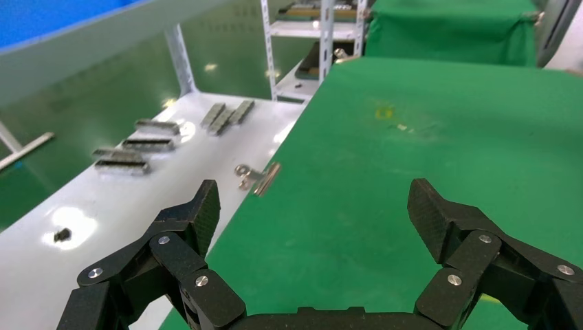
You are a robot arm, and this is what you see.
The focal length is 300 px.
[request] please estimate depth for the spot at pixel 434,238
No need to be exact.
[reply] about 5 inches
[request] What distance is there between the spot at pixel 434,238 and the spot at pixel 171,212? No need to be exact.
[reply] about 4 inches
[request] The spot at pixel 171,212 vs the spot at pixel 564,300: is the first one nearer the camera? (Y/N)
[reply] N
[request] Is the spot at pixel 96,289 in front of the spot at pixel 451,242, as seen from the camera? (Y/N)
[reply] Y
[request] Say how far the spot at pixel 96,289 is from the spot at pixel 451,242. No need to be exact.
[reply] about 5 inches
